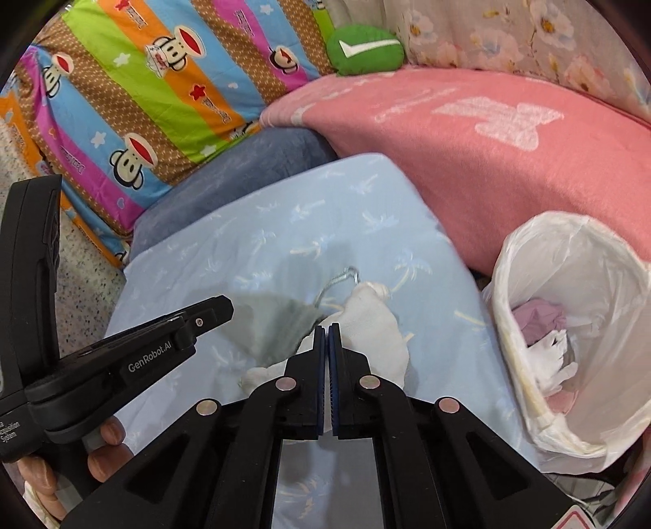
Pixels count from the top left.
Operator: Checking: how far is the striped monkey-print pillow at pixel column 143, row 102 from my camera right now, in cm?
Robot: 54.8 centimetres.
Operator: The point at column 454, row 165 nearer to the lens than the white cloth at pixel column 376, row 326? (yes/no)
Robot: No.
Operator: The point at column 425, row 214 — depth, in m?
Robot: 0.279 metres.
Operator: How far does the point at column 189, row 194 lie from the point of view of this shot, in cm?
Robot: 69.0 centimetres.
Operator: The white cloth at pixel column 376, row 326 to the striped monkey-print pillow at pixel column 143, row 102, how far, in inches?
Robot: 39.9 inches.
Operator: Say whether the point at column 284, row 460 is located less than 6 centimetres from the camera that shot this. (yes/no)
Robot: No.
